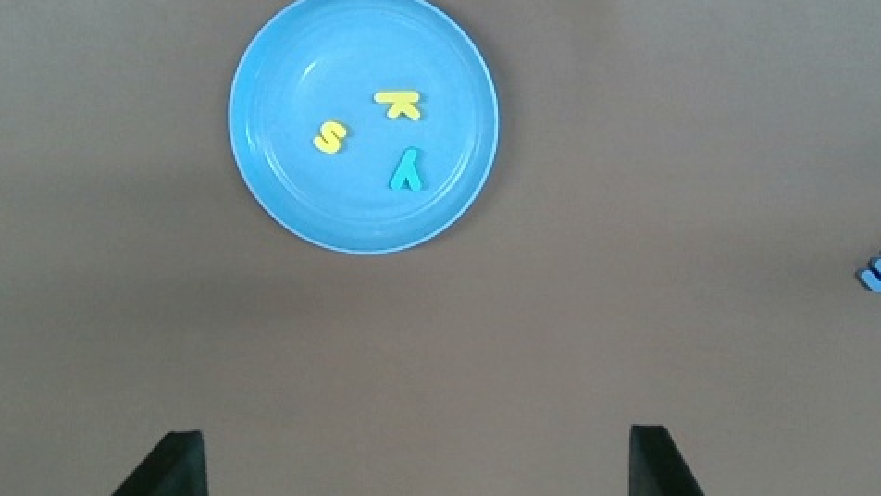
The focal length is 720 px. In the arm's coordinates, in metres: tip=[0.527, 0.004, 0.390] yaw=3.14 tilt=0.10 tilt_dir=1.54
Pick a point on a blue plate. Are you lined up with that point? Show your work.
Blue plate: pixel (384, 186)
Where the gripper would land: (454, 157)
Gap right in the picture: about -0.056 m
Gap up in the picture: about -0.021 m
Picture right, in the arm's axes = (cos(yaw), sin(yaw)) = (cos(3.14), sin(3.14)) = (-1.000, 0.002)
Picture up, in the arm's axes = (-sin(yaw), cos(yaw)) = (-0.002, -1.000)
Move = gap right * picture right + gap up * picture up = -0.056 * (-1.000, 0.002) + (-0.021) * (-0.002, -1.000) = (0.056, 0.021) m
Goal = tip + move = (0.527, 0.004) + (0.056, 0.021) = (0.583, 0.025) m
Length of the move = sqrt(0.056^2 + 0.021^2) = 0.060 m
Lined up (within 0.02 m)? 0.060 >= 0.02, so no
